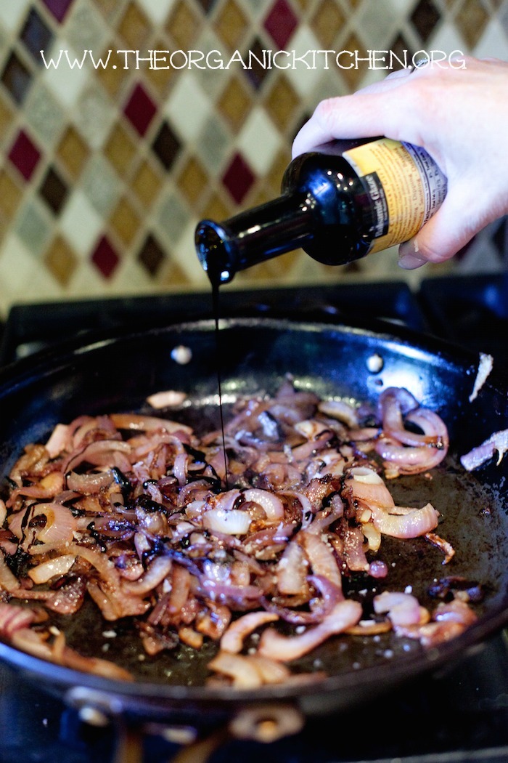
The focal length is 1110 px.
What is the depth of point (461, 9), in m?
0.93
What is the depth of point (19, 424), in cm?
73.5
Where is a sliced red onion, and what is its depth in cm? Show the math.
Position in the image: (310, 635)
Edges: (262, 655), (362, 610)
Apparent size = sqrt((362 - 262)^2 + (655 - 610)^2) = 110 px
Physical size ≈ 5.8 cm
Distance from the camera = focal length * physical size / apparent size = 1110 * 5.8 / 110 = 58.5 cm
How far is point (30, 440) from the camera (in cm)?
74.0
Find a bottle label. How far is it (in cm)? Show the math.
Position in the image: (398, 188)
Edges: (384, 138), (411, 237)
Apparent size = sqrt((411 - 384)^2 + (237 - 138)^2) = 103 px
Physical size ≈ 5.8 cm
Distance from the camera = focal length * physical size / apparent size = 1110 * 5.8 / 103 = 62.5 cm
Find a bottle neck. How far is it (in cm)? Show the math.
Position in the image: (253, 235)
Edges: (200, 260), (311, 210)
Apparent size = sqrt((311 - 200)^2 + (260 - 210)^2) = 122 px
Physical size ≈ 6.8 cm
Distance from the camera = focal length * physical size / apparent size = 1110 * 6.8 / 122 = 61.9 cm
